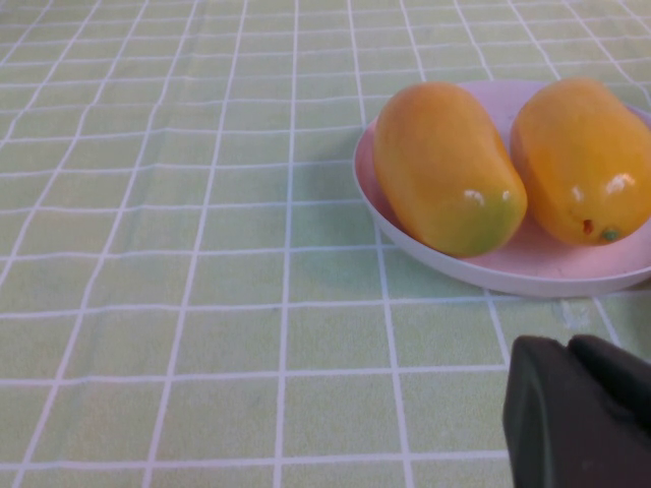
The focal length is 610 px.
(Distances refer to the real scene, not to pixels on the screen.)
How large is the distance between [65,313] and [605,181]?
254 millimetres

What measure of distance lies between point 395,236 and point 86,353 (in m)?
0.15

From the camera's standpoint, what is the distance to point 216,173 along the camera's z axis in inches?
14.82

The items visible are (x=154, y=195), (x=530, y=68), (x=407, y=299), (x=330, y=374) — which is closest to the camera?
(x=330, y=374)

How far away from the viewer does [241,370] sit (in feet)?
0.87

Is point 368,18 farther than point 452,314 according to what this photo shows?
Yes

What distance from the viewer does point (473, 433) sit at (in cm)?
23.7

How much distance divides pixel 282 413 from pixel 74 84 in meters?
0.34

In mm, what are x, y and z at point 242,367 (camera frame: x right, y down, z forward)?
(-34, 50, 266)

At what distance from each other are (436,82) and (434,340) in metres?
0.14

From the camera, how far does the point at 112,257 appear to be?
324mm

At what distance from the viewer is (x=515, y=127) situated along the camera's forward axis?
1.075 ft

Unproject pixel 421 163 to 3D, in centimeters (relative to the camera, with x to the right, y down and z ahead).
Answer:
(4.6, -4.1, 28.3)

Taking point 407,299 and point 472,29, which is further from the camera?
point 472,29

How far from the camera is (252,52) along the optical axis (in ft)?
1.65

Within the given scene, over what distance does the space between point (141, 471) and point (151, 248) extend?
0.424 feet

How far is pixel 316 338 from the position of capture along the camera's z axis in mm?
276

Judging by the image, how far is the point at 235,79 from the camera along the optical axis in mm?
469

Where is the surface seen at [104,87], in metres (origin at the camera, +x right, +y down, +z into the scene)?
(-0.164, -0.125, 0.468)

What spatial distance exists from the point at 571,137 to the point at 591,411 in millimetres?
228

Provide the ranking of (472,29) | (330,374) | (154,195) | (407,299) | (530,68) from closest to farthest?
(330,374)
(407,299)
(154,195)
(530,68)
(472,29)

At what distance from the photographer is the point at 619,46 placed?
479mm

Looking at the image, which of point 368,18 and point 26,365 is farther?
point 368,18
